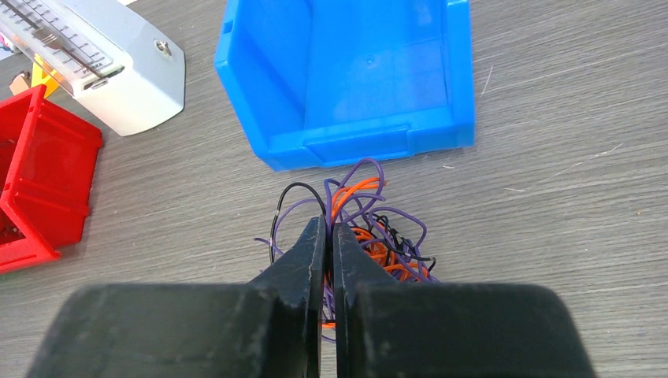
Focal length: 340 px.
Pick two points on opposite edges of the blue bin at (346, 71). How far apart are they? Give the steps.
Physical size ≈ 15.2 cm
Edge pixels: (224, 85), (472, 85)
Size in the image = 472 − 224 = 248 px
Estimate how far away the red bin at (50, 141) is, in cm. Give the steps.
Physical size ≈ 16.5 cm
Edge pixels: (51, 102), (51, 261)
Size in the image = 261 − 102 = 159 px
Depth = focal length × physical size / size in the image = 340 × 16.5 / 159 = 35.3 cm
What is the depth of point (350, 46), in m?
0.329
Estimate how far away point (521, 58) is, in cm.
26.7
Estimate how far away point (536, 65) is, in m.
0.260
